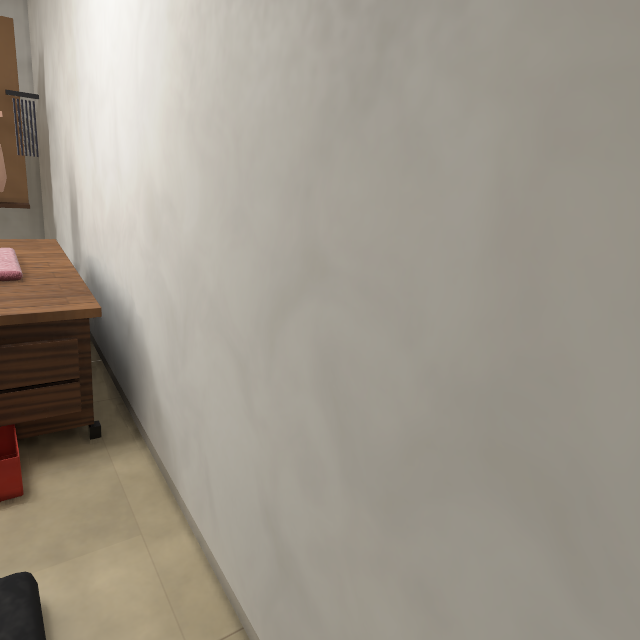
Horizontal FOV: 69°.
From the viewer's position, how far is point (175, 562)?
1923mm

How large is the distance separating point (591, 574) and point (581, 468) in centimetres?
14.9

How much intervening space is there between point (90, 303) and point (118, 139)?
0.885m

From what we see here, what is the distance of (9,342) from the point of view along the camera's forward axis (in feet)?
7.272

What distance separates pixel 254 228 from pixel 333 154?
15.84 inches

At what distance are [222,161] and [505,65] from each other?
986mm

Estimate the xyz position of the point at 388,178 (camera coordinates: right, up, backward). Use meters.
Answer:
(0.131, 0.270, -0.879)

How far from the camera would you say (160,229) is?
202.8cm

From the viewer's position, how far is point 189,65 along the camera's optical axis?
1.593 m

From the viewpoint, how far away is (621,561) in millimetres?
606

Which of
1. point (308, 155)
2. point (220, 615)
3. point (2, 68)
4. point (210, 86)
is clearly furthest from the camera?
point (2, 68)

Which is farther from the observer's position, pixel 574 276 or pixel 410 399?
pixel 410 399

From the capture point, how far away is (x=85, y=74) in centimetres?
295.5

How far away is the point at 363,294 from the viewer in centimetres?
97.1

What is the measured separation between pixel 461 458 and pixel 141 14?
2.161 metres

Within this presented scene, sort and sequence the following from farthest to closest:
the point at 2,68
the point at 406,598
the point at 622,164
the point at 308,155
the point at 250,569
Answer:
1. the point at 2,68
2. the point at 250,569
3. the point at 308,155
4. the point at 406,598
5. the point at 622,164

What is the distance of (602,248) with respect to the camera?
587 millimetres

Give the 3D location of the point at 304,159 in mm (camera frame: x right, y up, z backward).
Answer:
(-37, 381, -1095)

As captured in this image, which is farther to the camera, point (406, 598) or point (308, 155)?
point (308, 155)

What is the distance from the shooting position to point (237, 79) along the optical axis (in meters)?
1.324

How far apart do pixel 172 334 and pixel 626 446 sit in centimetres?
178.8

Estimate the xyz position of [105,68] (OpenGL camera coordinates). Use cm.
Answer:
(-117.6, 137.9, -252.9)

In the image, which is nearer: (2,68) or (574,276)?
(574,276)
